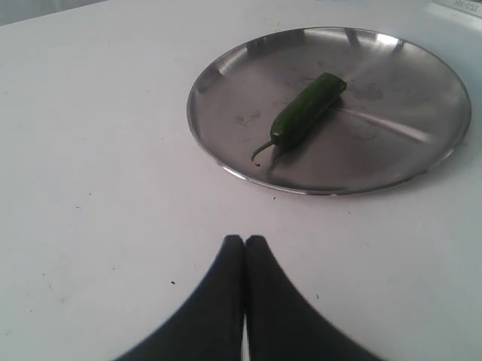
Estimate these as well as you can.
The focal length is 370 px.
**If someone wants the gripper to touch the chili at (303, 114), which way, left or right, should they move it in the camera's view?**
Right.

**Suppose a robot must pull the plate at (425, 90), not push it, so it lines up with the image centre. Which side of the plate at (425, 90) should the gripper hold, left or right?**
Left.

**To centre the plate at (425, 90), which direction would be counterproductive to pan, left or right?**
Left.

